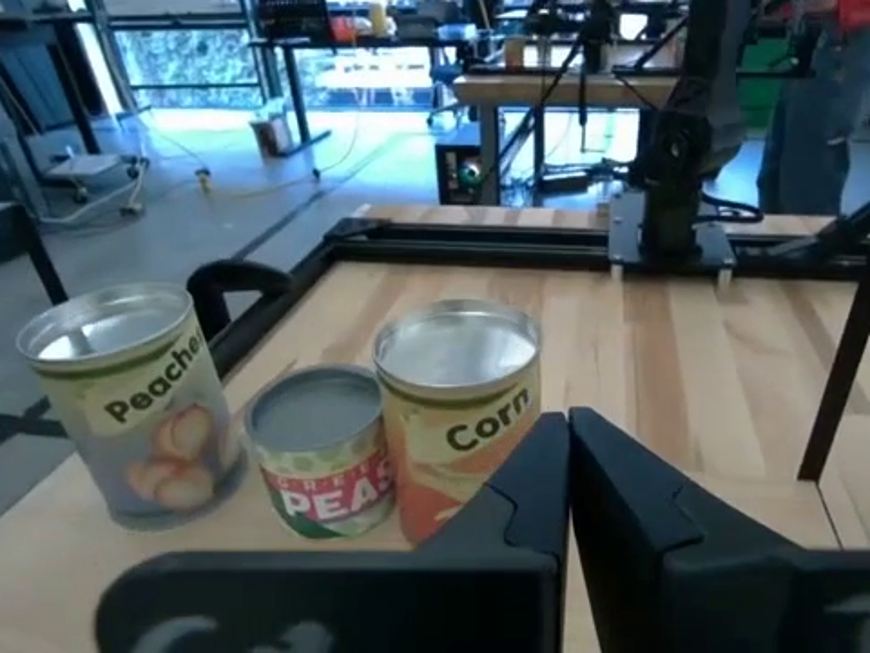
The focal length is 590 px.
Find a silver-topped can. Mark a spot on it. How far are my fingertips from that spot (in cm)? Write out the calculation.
Where the fingertips would meet: at (564, 435), depth ~ 11.0 cm
Silver-topped can: at (115, 350), depth ~ 23.2 cm
Ahead = object depth - fingertip depth = 23.2 - 11.0 = 12.2 cm
Right of the fingertips ~ -16.7 cm
Down from the fingertips ~ -1.2 cm
Total distance = sqrt(ahead**2 + right**2 + down**2) = sqrt(12.2**2 + (-16.7)**2 + (-1.2)**2) = 20.7 cm
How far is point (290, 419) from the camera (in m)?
0.263
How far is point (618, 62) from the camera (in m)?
1.662
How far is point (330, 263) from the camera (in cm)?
62.8
